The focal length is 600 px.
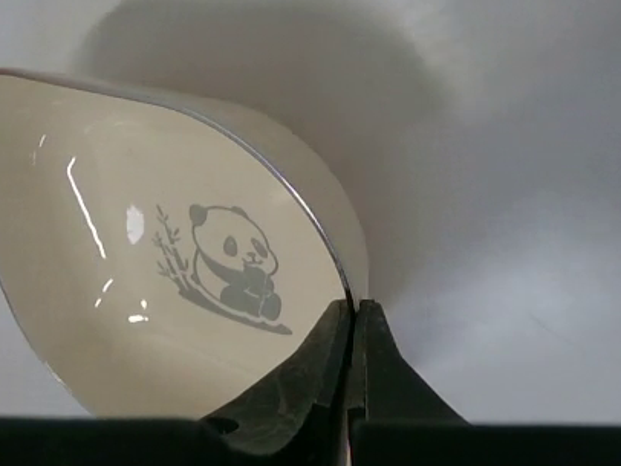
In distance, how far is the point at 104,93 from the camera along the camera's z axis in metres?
0.19

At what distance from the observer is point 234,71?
7.57 inches

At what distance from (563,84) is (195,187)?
0.389 ft

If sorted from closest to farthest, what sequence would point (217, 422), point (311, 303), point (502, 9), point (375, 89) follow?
point (217, 422)
point (502, 9)
point (375, 89)
point (311, 303)

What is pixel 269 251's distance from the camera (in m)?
0.20

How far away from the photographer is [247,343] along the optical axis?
0.22 meters

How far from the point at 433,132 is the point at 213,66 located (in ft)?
0.24

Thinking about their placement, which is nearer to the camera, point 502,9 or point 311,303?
point 502,9

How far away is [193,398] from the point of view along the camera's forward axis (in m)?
0.23

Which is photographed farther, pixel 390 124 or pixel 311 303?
pixel 311 303

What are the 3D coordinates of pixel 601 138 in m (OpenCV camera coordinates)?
(0.082, -0.027, 0.160)

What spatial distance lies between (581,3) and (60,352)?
20.7cm

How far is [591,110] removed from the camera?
15.8 centimetres

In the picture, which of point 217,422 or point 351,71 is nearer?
point 217,422

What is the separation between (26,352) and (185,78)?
0.566 feet

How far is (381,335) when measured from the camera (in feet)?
0.38

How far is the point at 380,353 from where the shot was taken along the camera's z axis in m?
0.10

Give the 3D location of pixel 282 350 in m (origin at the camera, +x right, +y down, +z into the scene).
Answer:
(-0.010, 0.042, 0.218)

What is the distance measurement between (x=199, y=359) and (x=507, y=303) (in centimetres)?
11.6

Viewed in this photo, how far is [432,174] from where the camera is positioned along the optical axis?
184mm

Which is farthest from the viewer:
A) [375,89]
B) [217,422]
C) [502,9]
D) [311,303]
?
[311,303]

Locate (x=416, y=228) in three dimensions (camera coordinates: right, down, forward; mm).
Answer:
(35, -2, 195)

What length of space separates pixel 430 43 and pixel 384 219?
0.06 meters
